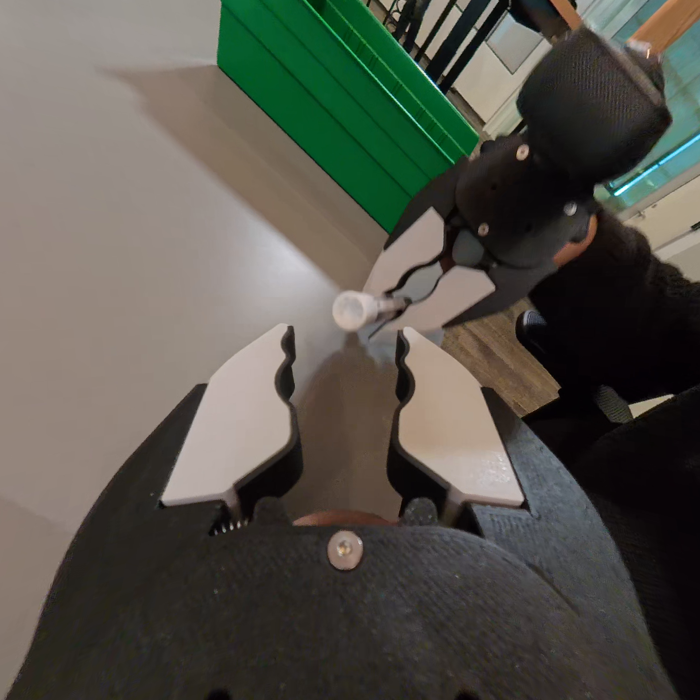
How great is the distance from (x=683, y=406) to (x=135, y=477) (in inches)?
13.62

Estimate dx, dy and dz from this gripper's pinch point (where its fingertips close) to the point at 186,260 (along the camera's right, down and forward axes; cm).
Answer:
(-10.8, -5.1, 5.2)

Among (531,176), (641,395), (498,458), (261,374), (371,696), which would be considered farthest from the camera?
(641,395)

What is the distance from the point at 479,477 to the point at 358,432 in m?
0.149

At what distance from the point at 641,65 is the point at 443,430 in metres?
0.118

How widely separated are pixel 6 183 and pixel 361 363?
235 millimetres

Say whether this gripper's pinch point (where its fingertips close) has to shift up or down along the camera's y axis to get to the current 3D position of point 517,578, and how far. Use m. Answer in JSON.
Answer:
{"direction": "down", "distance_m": 0.045}

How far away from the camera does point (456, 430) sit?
77mm

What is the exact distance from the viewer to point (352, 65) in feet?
0.866

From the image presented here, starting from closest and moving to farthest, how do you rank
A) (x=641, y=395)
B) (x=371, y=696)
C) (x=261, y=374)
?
(x=371, y=696), (x=261, y=374), (x=641, y=395)

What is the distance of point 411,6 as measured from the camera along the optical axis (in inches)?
115.47

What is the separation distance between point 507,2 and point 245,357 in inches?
103.49

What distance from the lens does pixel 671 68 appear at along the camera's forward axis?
11.048ft

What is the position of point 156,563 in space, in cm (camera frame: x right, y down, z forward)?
(-3.4, 3.7, 5.2)

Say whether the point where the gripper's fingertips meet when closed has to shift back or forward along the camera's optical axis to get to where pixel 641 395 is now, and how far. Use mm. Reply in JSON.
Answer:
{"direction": "forward", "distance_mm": 167}

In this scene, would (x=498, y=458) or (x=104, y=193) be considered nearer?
(x=498, y=458)

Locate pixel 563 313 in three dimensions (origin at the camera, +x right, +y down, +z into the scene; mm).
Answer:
(200, -34, 275)

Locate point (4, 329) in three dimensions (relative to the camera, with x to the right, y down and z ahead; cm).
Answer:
(-15.5, -0.9, 13.2)

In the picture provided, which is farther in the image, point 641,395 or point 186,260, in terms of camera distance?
point 641,395

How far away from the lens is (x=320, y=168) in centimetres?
34.3

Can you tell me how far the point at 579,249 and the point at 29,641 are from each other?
0.330m

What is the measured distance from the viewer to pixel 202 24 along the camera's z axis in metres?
0.343

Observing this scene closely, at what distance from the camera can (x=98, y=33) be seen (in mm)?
244

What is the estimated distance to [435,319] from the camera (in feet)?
0.648

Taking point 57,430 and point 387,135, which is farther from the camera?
point 387,135

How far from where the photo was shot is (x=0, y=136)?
0.546ft

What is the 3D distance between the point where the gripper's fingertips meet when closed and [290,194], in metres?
0.214
